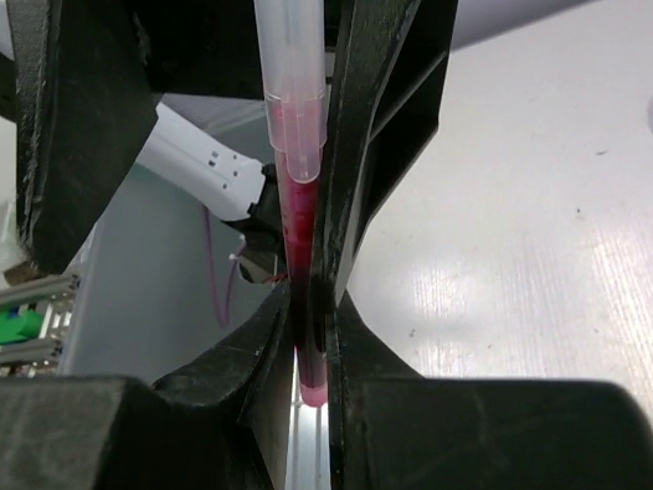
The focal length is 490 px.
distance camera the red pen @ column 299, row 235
11.2 cm.
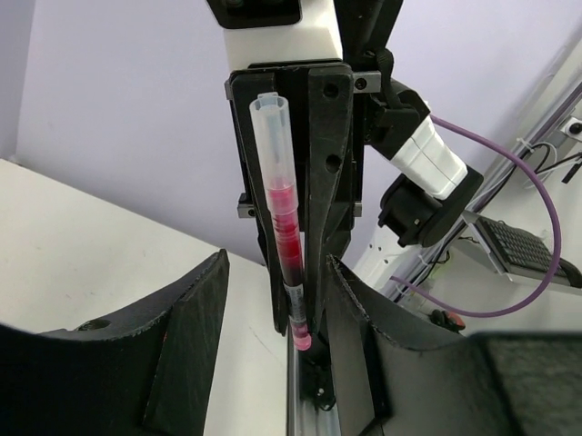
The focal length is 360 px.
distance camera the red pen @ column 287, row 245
14.2 cm.
